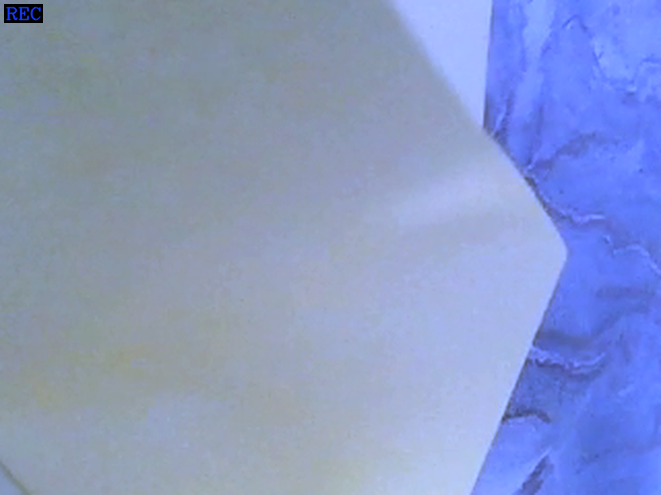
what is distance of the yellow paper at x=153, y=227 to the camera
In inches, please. 2.4 in
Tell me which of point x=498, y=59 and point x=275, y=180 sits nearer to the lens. point x=275, y=180
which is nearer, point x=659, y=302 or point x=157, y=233 point x=157, y=233
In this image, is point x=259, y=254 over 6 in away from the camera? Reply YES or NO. NO
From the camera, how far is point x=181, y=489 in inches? 2.8 in
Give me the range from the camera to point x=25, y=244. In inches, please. 2.1 in
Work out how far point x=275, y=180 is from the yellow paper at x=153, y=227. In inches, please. 0.5 in
